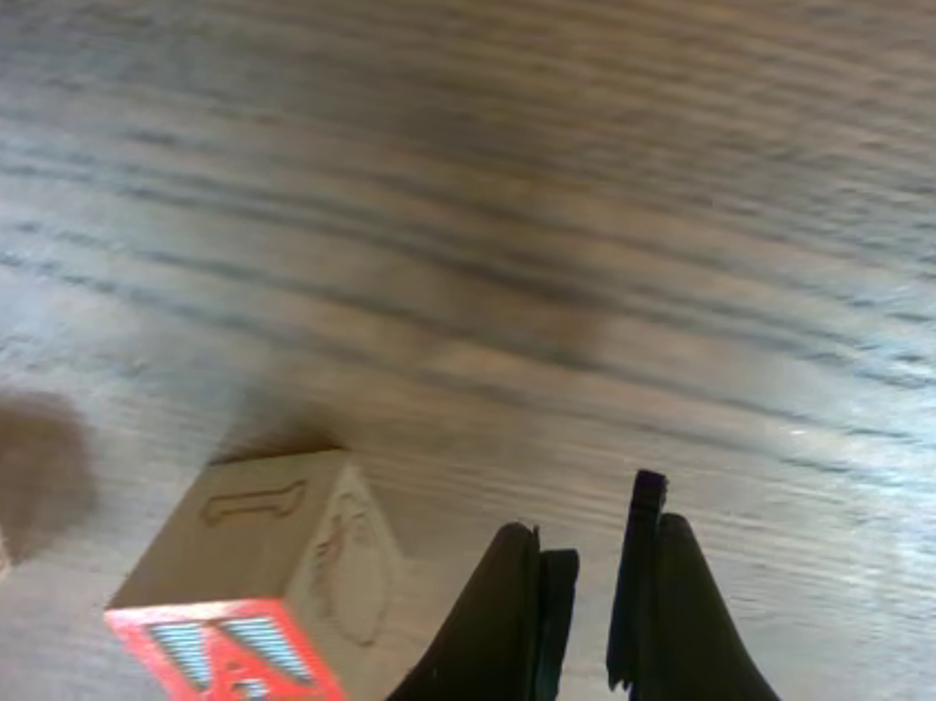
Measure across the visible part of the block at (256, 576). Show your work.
Actual size: about 4.3 cm
Endpoints: (131, 576), (397, 576)
Size in the image = 397 - 131 = 266 px
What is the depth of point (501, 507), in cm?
12.9
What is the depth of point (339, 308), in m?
0.109
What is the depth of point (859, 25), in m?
0.082
